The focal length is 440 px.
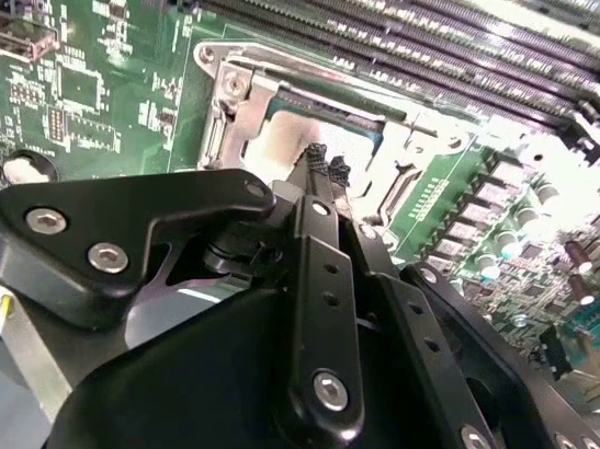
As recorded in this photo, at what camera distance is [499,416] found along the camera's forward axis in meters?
0.093

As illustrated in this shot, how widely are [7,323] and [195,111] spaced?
109 millimetres

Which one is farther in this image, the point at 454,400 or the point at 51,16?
the point at 51,16

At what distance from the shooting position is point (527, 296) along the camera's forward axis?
21.1cm

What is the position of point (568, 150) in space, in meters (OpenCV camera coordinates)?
(0.089, -0.025, 0.146)

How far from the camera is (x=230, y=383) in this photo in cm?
6.6

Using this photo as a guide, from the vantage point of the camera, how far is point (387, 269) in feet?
0.376

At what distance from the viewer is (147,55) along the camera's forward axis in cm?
14.9

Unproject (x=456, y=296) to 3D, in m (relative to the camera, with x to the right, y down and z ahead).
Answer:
(0.041, 0.019, 0.117)

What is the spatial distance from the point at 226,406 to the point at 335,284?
34 millimetres

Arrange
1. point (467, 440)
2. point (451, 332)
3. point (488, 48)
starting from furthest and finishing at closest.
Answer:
point (488, 48)
point (451, 332)
point (467, 440)

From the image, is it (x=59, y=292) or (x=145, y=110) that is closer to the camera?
(x=59, y=292)

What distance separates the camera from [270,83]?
0.147m

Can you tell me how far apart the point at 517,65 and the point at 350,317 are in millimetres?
108

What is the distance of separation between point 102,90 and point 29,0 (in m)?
0.036

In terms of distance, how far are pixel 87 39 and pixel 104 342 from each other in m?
0.122

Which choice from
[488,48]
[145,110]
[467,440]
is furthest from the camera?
[145,110]

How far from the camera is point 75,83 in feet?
0.521

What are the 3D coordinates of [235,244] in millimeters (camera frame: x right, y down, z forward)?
(-16, 5, 109)

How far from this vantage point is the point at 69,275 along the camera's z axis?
0.214 feet

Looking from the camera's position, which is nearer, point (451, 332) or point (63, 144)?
point (451, 332)

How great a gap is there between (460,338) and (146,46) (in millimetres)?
135

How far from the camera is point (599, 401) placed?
20.6cm
